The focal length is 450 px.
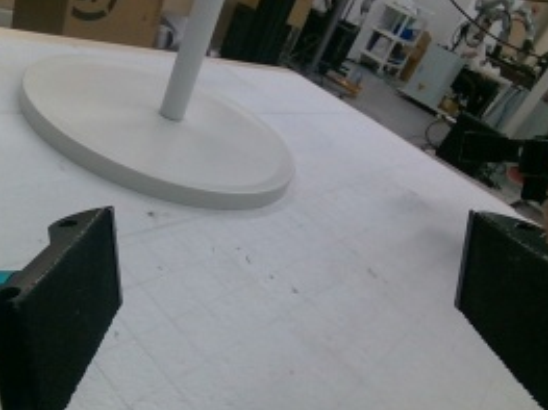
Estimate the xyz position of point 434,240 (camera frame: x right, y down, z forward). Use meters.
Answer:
(0.137, 0.031, 0.397)

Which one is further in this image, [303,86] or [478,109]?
[478,109]

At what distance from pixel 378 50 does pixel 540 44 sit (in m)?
1.451

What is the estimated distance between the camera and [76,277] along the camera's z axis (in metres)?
0.066

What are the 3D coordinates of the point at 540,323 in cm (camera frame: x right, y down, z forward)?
(4.5, 2.0, 7.9)

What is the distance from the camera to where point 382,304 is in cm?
27.5

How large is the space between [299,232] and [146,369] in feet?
0.522

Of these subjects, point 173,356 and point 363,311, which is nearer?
point 173,356

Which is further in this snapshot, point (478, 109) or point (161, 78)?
point (478, 109)

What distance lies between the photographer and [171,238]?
24.0 cm

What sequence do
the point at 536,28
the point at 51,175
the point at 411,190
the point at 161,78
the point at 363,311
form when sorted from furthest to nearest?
the point at 536,28
the point at 411,190
the point at 161,78
the point at 363,311
the point at 51,175

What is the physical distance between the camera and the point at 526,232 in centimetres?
9.2

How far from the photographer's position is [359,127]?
0.615m

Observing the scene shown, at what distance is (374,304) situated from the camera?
0.271m

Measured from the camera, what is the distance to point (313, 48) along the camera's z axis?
3.785 m

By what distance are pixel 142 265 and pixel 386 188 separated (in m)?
0.303

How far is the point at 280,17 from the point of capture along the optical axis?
8.734 ft

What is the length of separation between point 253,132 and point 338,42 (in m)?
3.876

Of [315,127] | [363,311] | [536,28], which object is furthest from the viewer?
[536,28]

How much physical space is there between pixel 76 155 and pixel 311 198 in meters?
0.178

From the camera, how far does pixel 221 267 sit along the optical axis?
238 mm

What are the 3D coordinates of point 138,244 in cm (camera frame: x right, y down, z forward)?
(-6.8, 2.0, 22.3)

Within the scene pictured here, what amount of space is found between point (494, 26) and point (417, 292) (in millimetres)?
4906
